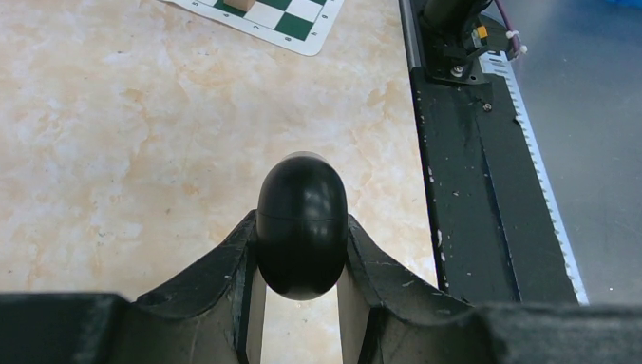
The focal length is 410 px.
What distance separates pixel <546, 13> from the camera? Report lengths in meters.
0.589 m.
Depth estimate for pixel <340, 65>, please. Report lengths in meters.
0.448 m.
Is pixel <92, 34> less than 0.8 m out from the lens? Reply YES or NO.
YES.
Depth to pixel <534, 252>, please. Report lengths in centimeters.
37.0 cm.
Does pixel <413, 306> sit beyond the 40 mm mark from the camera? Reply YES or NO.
YES.
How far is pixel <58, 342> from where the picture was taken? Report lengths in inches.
1.2 in.
